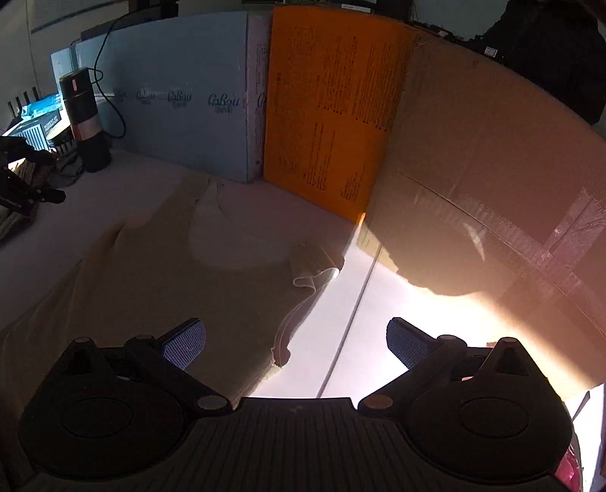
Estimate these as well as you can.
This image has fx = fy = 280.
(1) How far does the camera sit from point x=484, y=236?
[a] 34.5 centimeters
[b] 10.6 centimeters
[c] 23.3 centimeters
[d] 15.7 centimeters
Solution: [c] 23.3 centimeters
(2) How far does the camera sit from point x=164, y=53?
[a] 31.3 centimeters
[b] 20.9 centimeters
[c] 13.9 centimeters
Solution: [a] 31.3 centimeters
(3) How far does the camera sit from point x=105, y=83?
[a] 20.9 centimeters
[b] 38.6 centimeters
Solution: [b] 38.6 centimeters
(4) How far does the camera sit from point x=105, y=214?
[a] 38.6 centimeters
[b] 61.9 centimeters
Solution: [a] 38.6 centimeters
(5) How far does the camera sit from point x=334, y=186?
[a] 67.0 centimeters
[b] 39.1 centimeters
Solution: [b] 39.1 centimeters
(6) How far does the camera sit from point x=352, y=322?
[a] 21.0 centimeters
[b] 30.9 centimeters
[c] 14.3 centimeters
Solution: [b] 30.9 centimeters
